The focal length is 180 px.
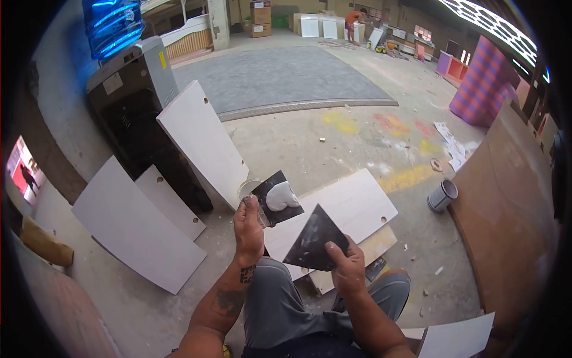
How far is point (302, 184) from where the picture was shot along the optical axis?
97.4 centimetres

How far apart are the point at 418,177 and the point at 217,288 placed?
1.444 m

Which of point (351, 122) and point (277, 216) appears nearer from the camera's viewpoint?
point (277, 216)

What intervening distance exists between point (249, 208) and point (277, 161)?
0.911 meters

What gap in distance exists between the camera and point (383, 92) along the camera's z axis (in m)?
1.950

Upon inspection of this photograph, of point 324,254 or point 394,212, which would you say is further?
point 394,212

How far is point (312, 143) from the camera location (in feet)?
4.427

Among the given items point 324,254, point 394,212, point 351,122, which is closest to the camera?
point 324,254

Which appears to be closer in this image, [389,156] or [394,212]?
[394,212]

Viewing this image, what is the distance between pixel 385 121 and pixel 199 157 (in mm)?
1668

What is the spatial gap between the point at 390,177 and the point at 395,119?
85.5cm

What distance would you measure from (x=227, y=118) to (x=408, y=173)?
1.611 metres

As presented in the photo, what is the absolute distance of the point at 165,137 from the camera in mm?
620

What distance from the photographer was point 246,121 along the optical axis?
153.7 centimetres

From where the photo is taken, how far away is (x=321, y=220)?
0.340m

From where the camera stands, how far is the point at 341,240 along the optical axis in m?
0.329

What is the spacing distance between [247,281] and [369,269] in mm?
730

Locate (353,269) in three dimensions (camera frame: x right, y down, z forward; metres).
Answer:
(0.122, 0.172, 0.291)

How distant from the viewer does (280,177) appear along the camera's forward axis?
1.217 ft

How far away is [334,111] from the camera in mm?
1616

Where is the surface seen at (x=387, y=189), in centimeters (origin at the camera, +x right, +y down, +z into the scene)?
(67.2, 8.8, 109.4)

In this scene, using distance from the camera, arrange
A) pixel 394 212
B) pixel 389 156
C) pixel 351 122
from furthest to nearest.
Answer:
1. pixel 351 122
2. pixel 389 156
3. pixel 394 212

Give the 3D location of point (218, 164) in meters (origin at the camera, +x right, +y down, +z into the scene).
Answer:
(-0.338, -0.057, 0.860)
